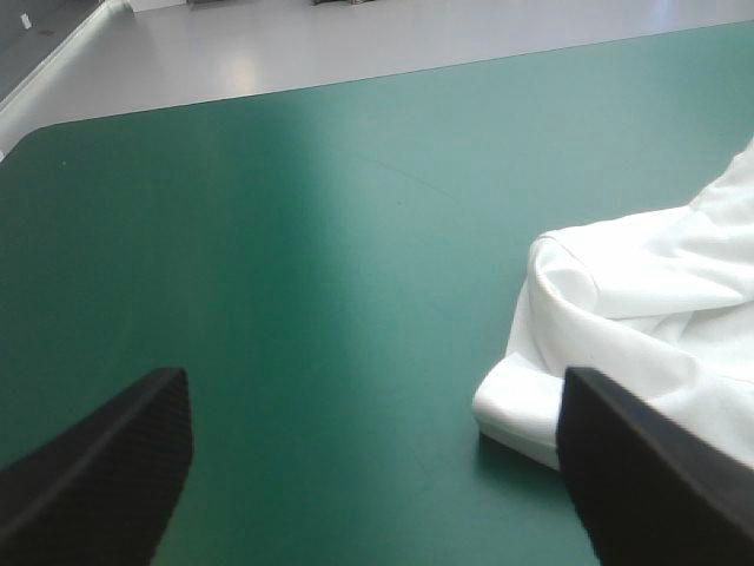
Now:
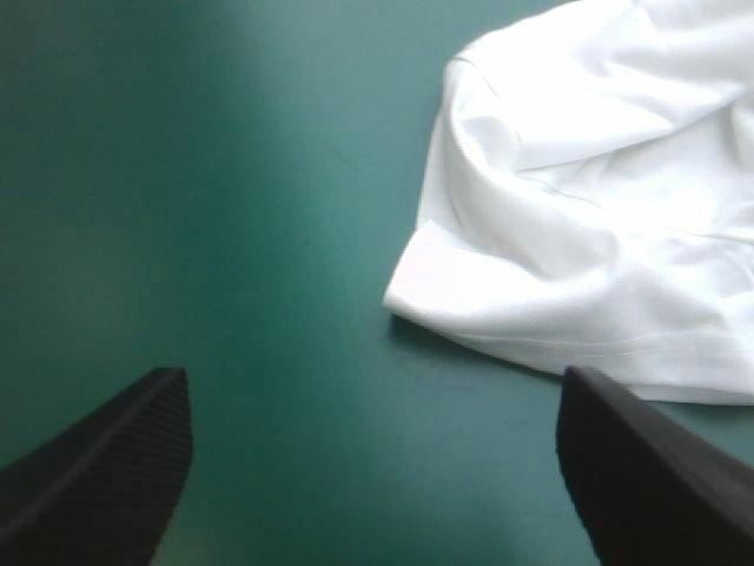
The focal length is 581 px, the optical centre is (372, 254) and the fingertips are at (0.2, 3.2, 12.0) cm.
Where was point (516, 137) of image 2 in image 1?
[594, 286]
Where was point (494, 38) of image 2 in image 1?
[573, 230]
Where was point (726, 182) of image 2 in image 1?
out of view
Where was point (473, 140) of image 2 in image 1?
[555, 286]
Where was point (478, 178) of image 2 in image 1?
[562, 315]
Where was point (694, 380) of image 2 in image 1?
out of view
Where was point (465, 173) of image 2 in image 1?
[550, 314]
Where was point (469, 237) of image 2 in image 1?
[552, 371]
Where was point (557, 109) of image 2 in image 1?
[632, 274]
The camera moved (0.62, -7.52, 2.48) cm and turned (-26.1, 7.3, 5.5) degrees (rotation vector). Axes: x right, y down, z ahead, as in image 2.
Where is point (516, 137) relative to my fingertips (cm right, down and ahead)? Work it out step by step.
Same point in image 1: (594, 286)
Lens distortion: small
With the camera's turn undone = (594, 286) rotated by (26.1, -7.3, -5.5) degrees = (516, -7)
Disparity in y = -7 − 137 = -144 px
Pixels from centre = -7 − 254 = -261 px
Depth = (focal length × move down − pixels from centre × move ahead) ÷ disparity = (581 × (-7.52) − (-261) × 2.48) ÷ (-144) = (-4369.12 − (-647.28)) ÷ (-144) = -3721.84 ÷ (-144) = 25.8 cm
Right of the camera = (x − centre x) × depth ÷ focal length = (516 − 372) × 25.8 ÷ 581 = 6.4 cm
Down from the camera = (y − centre y) × depth ÷ focal length = (137 − 254) × 25.8 ÷ 581 = -5.2 cm
From the fingertips = (right, down, depth) − fingertips = (6.4, -5.2, 25.8) − (0.2, 3.2, 12.0) = (6.2, -8.4, 13.8) cm
Between the fingers? no
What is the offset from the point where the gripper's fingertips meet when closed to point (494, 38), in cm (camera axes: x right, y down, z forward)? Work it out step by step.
Same point in image 1: (573, 230)
Lens distortion: small
With the camera's turn undone = (573, 230) rotated by (26.1, -7.3, -5.5) degrees = (497, -73)
Disparity in y = -73 − 38 = -111 px
Pixels from centre = -73 − 254 = -327 px
Depth = (focal length × move down − pixels from centre × move ahead) ÷ disparity = (581 × (-7.52) − (-327) × 2.48) ÷ (-111) = (-4369.12 − (-810.96)) ÷ (-111) = -3558.16 ÷ (-111) = 32.1 cm
Right of the camera = (x − centre x) × depth ÷ focal length = (494 − 372) × 32.1 ÷ 581 = 6.7 cm
Down from the camera = (y − centre y) × depth ÷ focal length = (38 − 254) × 32.1 ÷ 581 = -11.9 cm
From the fingertips = (right, down, depth) − fingertips = (6.7, -11.9, 32.1) − (0.2, 3.2, 12.0) = (6.5, -15.1, 20.1) cm
Between the fingers? no
